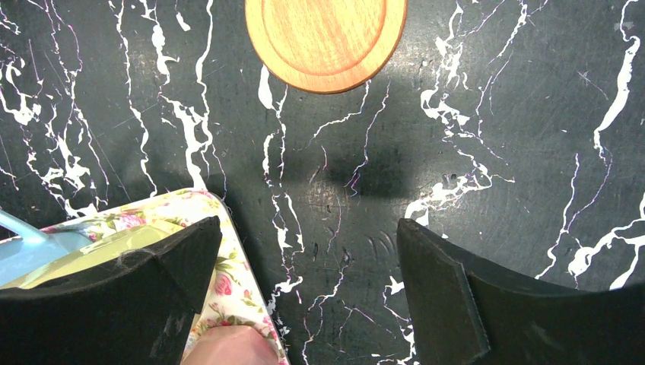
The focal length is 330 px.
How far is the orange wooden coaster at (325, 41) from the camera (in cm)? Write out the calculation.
Physical size: about 8.0 cm
Edges: (254, 46), (395, 46)
Size in the image = 395 - 254 = 141 px
Distance = focal length * physical size / size in the image = 330 * 8.0 / 141 = 18.7 cm
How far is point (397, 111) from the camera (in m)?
0.20
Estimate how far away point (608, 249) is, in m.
0.20
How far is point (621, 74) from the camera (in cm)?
17.5
